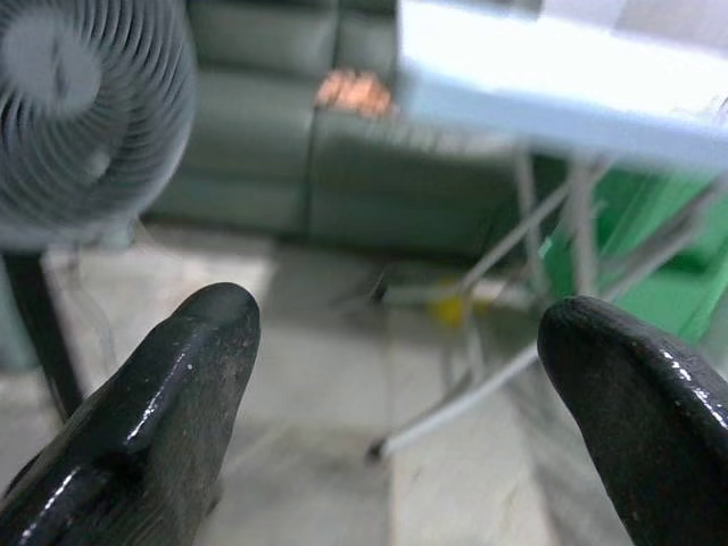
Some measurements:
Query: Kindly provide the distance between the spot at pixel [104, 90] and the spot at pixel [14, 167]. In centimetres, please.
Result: 8.7 cm
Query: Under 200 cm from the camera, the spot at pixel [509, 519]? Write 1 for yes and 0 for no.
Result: 1
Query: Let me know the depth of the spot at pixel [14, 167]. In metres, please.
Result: 0.319 m
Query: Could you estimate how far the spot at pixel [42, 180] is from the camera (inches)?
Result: 13.3 in
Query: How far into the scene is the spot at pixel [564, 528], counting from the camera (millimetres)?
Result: 851 mm
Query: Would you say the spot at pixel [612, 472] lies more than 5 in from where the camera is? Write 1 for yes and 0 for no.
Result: 0
